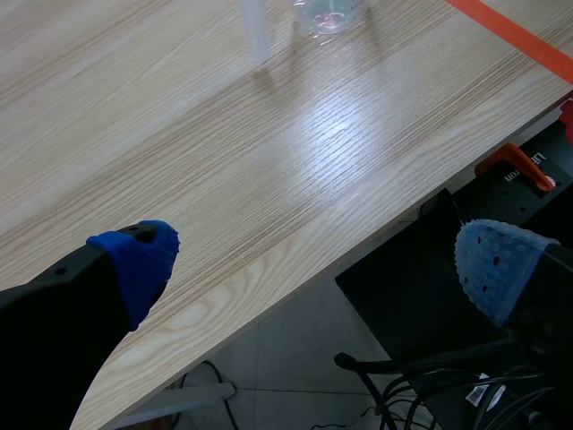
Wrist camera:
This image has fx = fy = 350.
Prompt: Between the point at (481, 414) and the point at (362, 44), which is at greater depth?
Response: point at (481, 414)

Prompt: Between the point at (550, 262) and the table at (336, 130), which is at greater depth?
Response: table at (336, 130)

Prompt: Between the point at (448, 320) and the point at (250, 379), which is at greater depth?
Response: point at (250, 379)

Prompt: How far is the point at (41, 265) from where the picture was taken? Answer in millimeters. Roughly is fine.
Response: 304

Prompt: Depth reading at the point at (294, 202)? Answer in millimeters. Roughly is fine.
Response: 280

